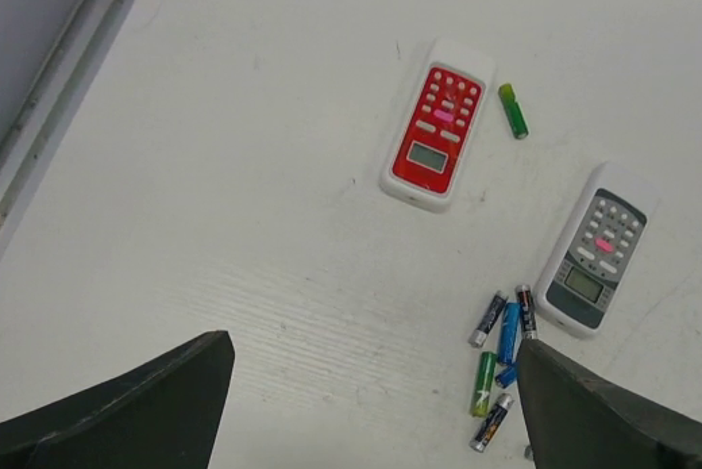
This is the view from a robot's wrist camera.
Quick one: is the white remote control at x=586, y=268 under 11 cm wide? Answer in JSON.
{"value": true}

